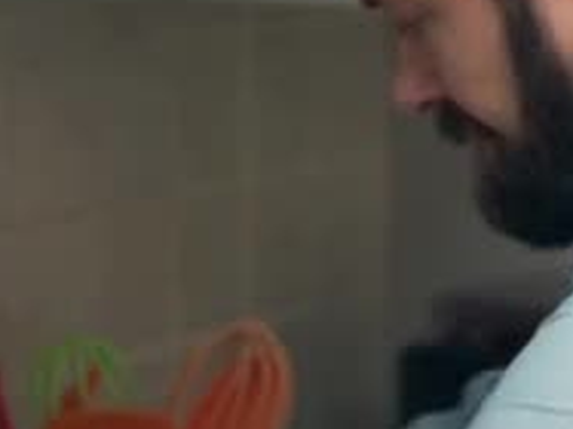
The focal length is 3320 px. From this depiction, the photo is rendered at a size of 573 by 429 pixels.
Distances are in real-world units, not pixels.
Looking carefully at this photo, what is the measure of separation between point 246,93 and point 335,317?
20 cm

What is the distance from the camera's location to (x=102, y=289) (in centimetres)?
204

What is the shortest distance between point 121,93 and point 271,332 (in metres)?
0.18

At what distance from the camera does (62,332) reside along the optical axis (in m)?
2.01

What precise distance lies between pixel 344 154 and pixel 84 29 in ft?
0.98

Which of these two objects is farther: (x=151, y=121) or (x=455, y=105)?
(x=151, y=121)

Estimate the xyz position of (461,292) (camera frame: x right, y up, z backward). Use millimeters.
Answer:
(118, -53, -2238)

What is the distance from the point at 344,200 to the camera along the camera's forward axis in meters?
2.25

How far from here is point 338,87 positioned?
2232mm

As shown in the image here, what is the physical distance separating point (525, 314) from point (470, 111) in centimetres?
79

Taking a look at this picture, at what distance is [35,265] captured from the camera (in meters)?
1.98

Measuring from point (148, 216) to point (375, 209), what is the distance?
0.25 meters

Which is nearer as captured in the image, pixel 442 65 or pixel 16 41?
pixel 442 65

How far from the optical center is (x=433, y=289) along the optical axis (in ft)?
7.43

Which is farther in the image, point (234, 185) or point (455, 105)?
point (234, 185)

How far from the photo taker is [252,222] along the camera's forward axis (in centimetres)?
217

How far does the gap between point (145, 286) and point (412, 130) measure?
0.28 meters

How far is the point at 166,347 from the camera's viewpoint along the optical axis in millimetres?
2106

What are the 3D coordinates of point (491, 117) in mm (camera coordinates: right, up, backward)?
(86, 40, -1389)

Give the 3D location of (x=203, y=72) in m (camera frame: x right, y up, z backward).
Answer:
(-0.05, 0.09, -2.11)

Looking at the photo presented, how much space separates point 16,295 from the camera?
1.97 metres
